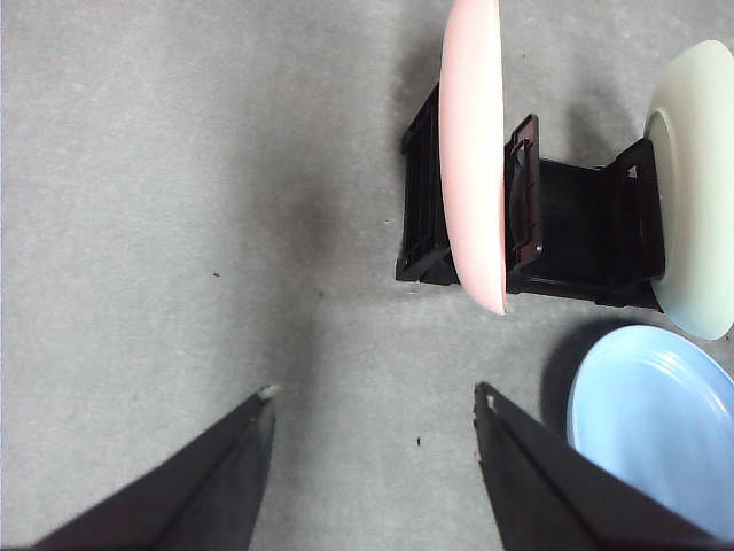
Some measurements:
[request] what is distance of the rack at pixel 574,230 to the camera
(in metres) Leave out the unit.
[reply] 0.434
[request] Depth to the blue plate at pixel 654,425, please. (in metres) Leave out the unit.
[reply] 0.408
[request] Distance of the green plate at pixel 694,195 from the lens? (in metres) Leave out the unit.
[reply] 0.309
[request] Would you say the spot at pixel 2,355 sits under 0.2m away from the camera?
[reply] no
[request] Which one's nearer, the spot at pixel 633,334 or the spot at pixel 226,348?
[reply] spot at pixel 226,348
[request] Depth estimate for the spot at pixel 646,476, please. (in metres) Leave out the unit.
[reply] 0.395
